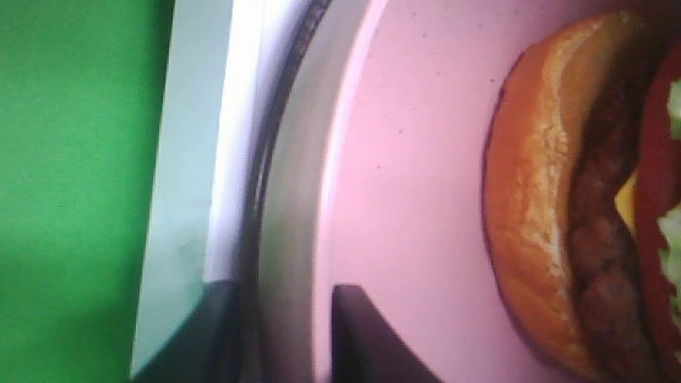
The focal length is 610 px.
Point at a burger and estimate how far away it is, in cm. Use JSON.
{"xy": [581, 185], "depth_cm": 15.4}
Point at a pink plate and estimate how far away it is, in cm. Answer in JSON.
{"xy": [371, 206], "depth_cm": 15.0}
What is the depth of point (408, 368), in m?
0.087
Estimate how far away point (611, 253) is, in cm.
14.7
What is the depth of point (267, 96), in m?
0.130
